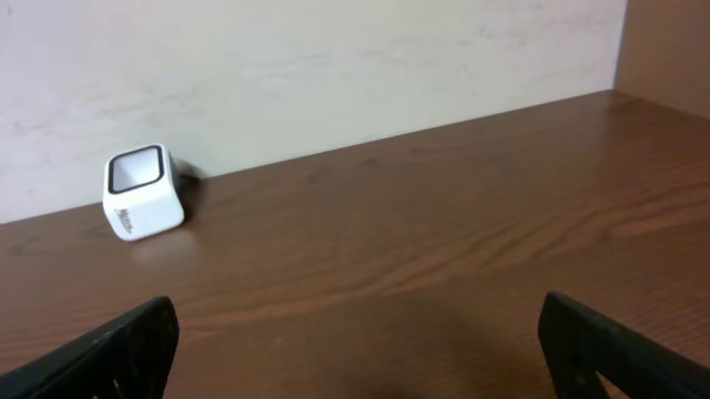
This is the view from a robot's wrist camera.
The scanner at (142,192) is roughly 0.089 m across.
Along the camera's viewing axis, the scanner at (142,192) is 0.443 m out.
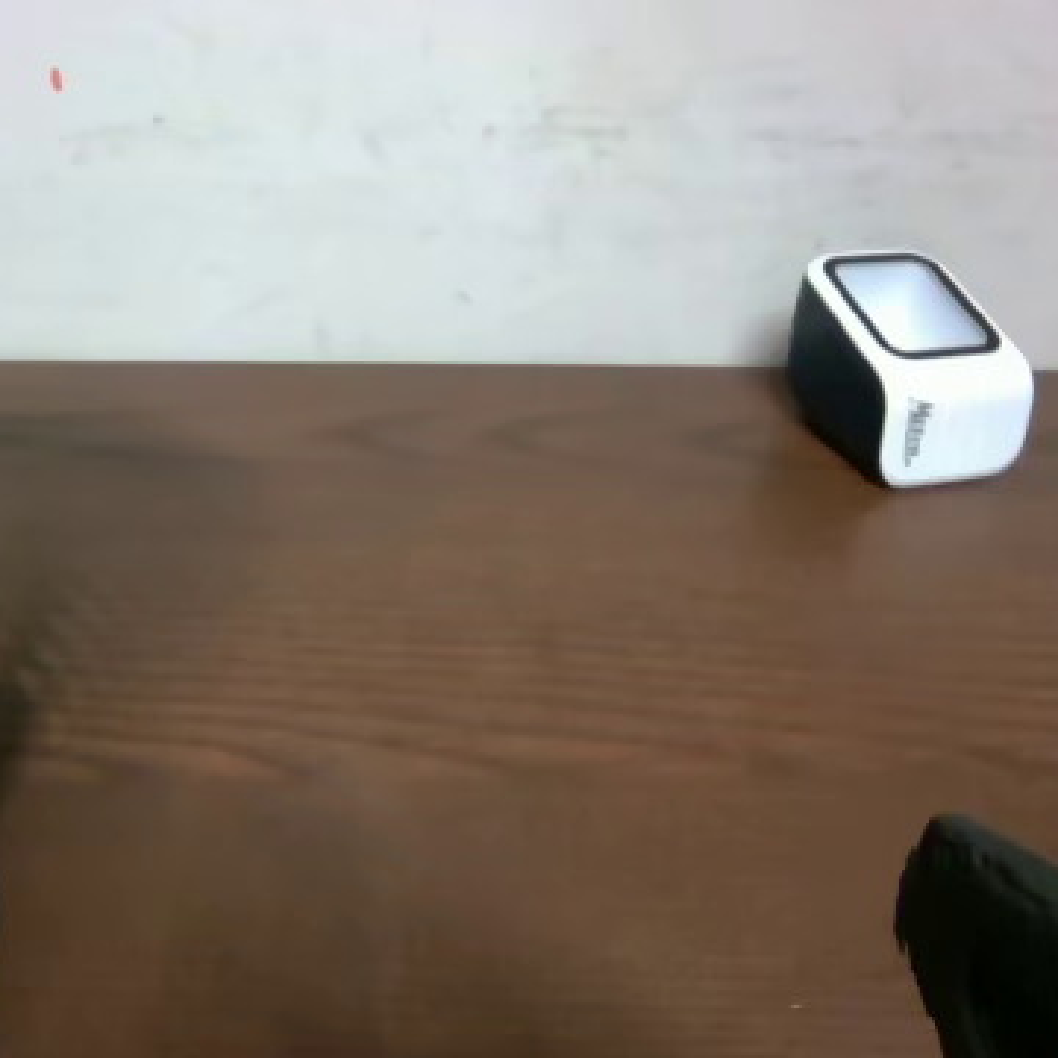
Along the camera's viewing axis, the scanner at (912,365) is 0.455 m out.
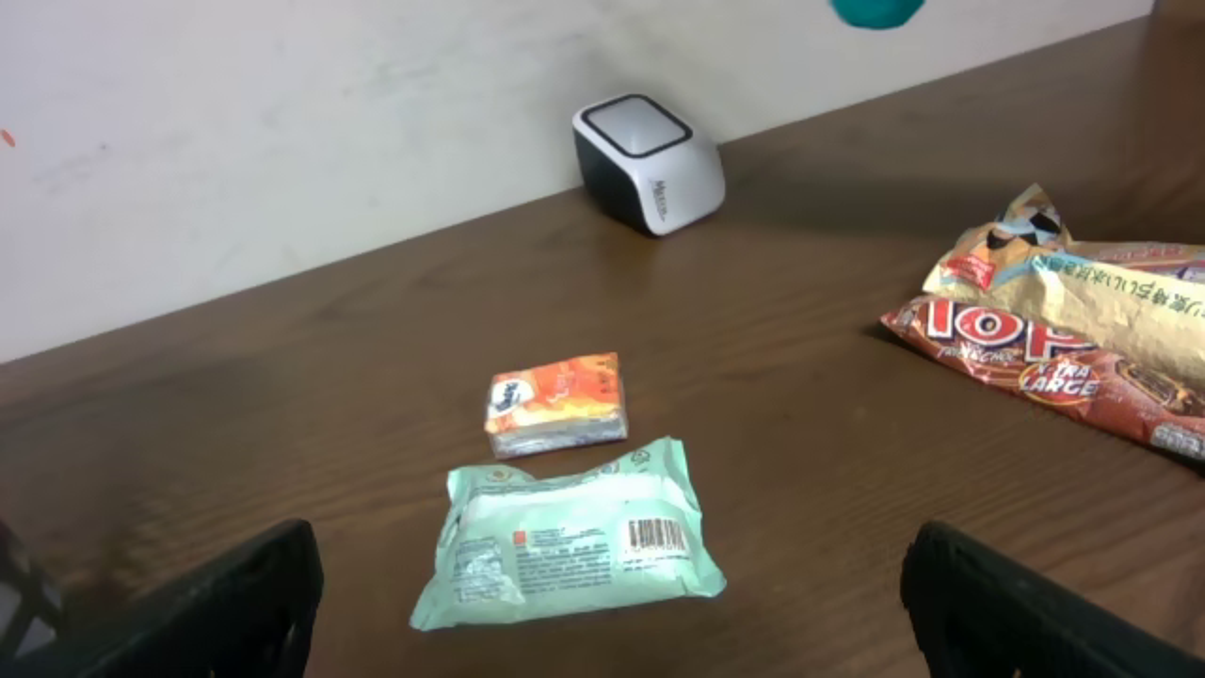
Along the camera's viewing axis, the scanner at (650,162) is 0.490 m out.
